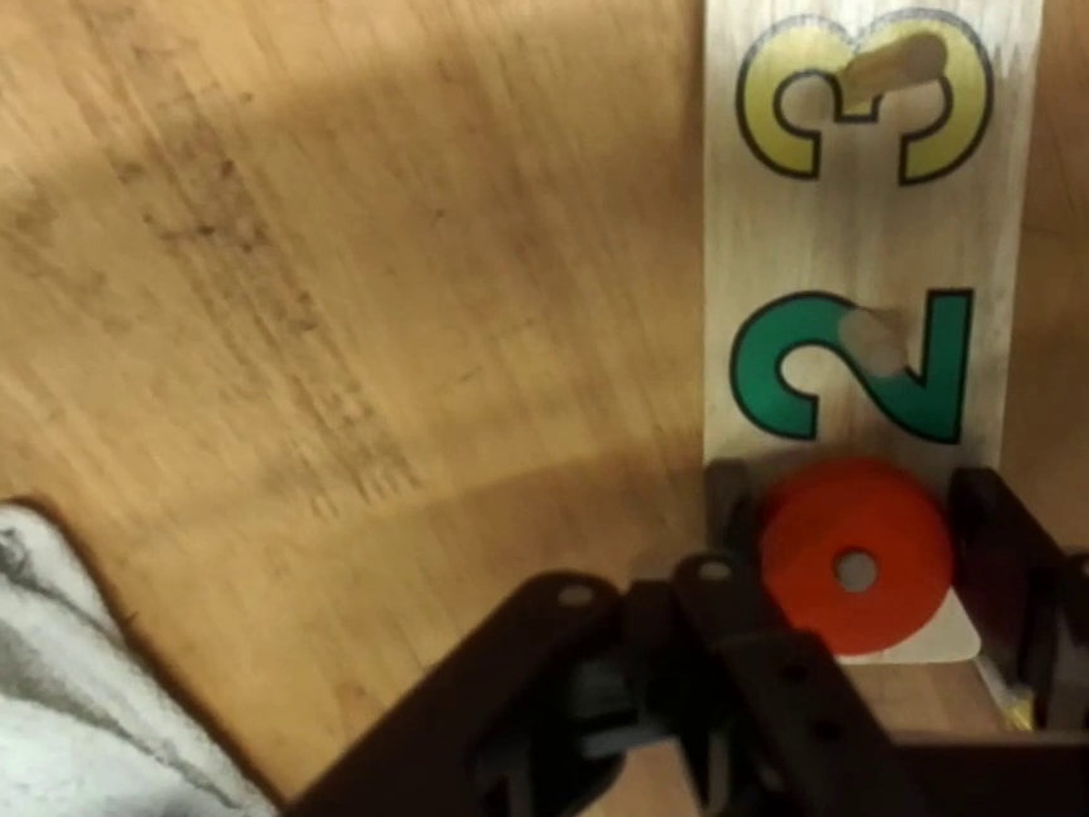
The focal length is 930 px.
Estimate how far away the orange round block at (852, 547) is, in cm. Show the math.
Real span: about 3.4 cm
Opposite edges: (812, 466), (899, 640)
Span in the image = sqrt((899 - 812)^2 + (640 - 466)^2) = 195 px
Distance from the camera = focal length * real span / span in the image = 930 * 3.4 / 195 = 16.2 cm
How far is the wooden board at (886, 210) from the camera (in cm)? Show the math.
Real span: about 5.5 cm
Opposite edges: (706, 208), (1021, 213)
Span in the image = sqrt((1021 - 706)^2 + (213 - 208)^2) = 315 px
Distance from the camera = focal length * real span / span in the image = 930 * 5.5 / 315 = 16.2 cm
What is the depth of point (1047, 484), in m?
0.18
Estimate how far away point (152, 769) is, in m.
0.18
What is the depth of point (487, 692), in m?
0.10
